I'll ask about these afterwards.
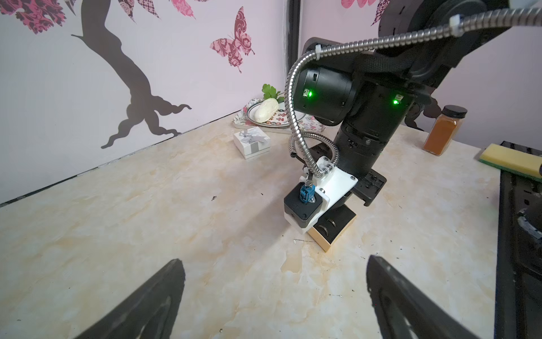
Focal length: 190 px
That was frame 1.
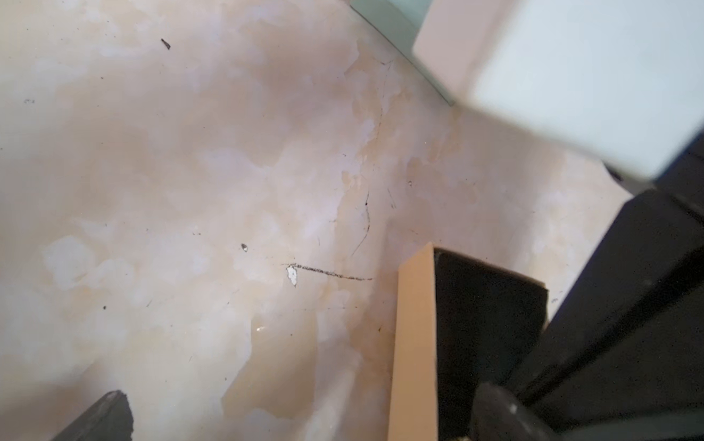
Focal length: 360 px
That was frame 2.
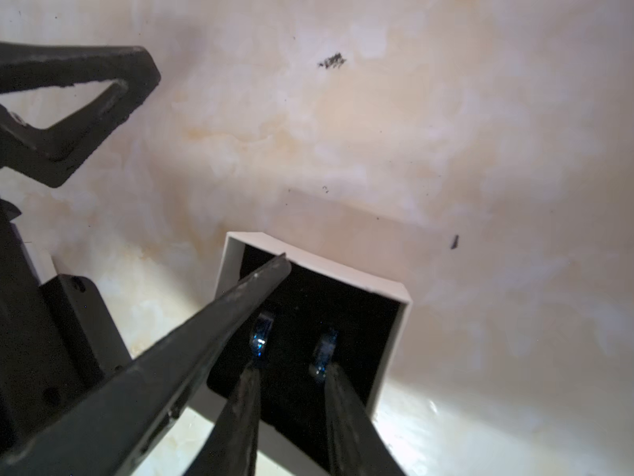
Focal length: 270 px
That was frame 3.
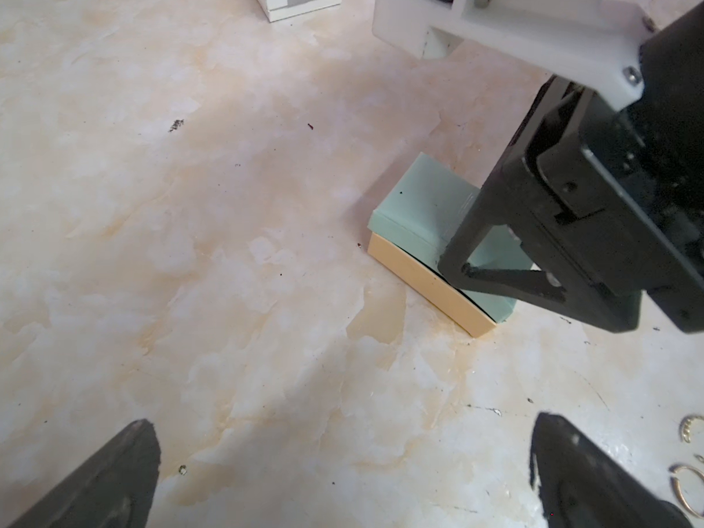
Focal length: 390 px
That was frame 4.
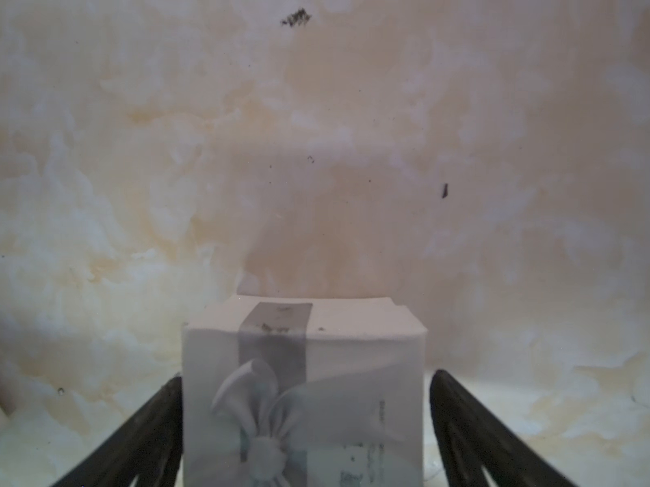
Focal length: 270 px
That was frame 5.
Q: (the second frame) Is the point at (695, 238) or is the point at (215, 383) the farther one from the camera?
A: The point at (215, 383)
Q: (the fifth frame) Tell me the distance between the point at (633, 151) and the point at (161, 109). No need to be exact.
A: 207 mm
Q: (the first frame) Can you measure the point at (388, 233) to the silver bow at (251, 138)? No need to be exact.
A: 337 mm
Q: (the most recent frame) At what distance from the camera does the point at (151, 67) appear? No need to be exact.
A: 124 mm
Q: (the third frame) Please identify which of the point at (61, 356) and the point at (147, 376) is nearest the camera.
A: The point at (147, 376)
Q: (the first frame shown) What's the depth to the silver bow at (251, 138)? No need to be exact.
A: 477 mm
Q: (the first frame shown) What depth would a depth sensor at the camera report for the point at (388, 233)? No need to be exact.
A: 316 mm
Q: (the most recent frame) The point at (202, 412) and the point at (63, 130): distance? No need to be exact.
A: 144 mm
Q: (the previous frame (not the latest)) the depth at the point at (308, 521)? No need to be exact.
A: 185 mm
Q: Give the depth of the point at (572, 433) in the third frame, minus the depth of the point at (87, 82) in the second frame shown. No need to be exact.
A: -21 mm
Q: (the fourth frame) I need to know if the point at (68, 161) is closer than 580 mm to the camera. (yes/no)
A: Yes
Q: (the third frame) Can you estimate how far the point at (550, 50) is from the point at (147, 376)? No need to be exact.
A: 175 mm
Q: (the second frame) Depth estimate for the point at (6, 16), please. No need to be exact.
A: 128 mm
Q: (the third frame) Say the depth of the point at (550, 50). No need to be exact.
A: 113 mm
